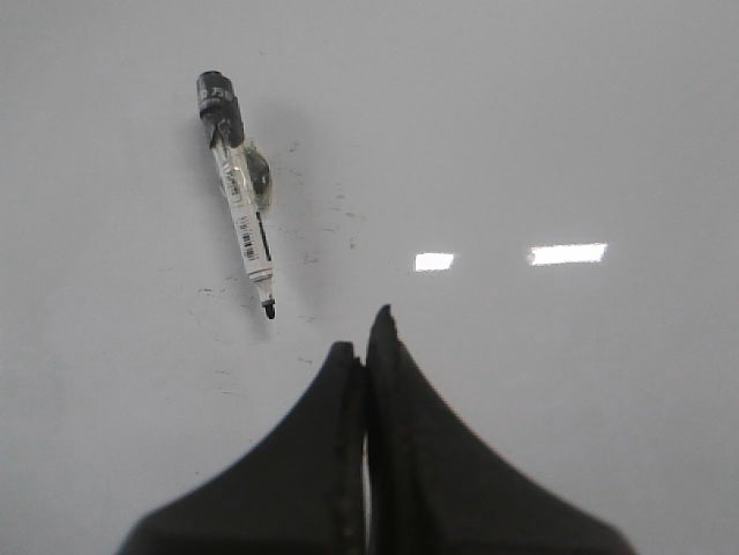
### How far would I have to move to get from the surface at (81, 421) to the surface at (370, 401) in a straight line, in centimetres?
Approximately 27.9cm.

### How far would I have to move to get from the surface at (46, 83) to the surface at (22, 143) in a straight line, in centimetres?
Approximately 3.9cm.

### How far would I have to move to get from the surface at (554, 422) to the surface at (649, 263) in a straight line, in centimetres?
Approximately 10.5cm.

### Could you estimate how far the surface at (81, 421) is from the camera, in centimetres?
Approximately 32.4cm.

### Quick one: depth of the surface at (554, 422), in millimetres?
Approximately 319mm.

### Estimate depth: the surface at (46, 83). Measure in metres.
Approximately 0.342m.

